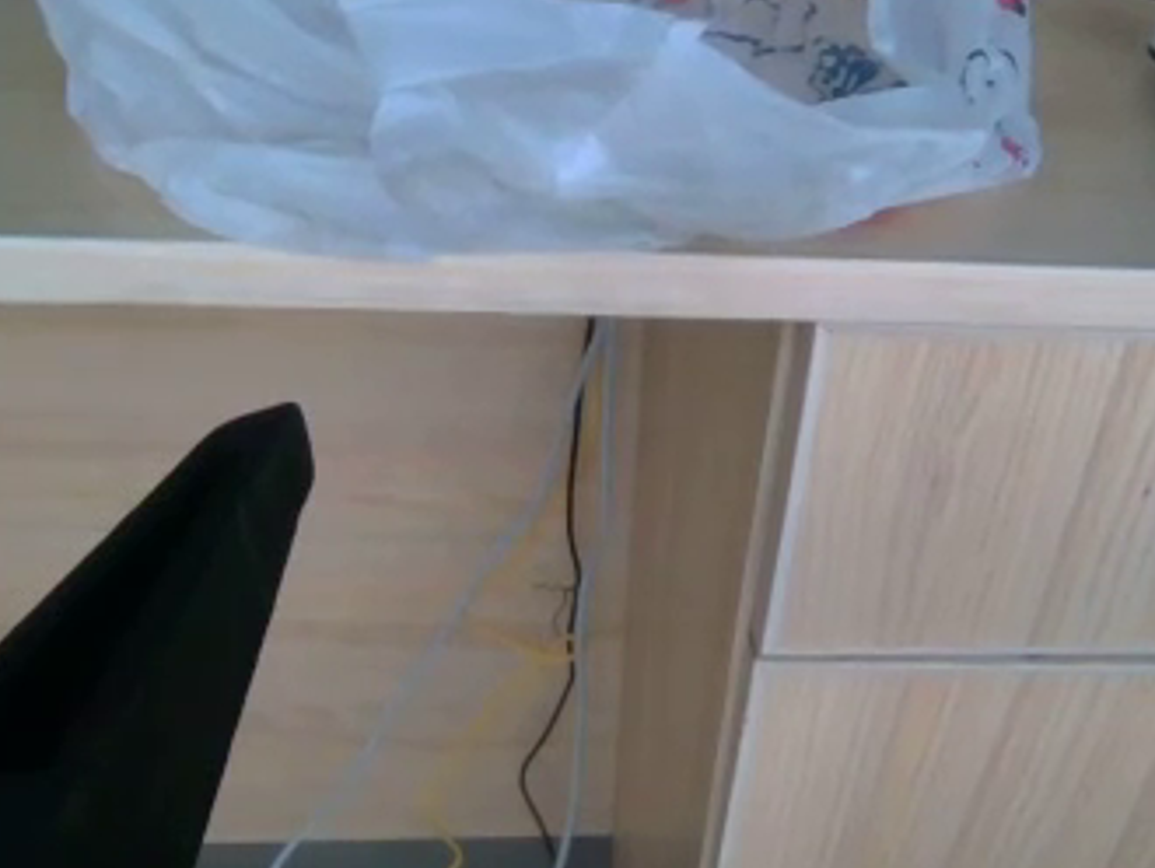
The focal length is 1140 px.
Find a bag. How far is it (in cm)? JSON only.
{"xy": [379, 155], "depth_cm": 20.2}
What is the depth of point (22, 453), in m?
0.868
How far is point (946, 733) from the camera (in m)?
0.401
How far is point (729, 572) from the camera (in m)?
0.409
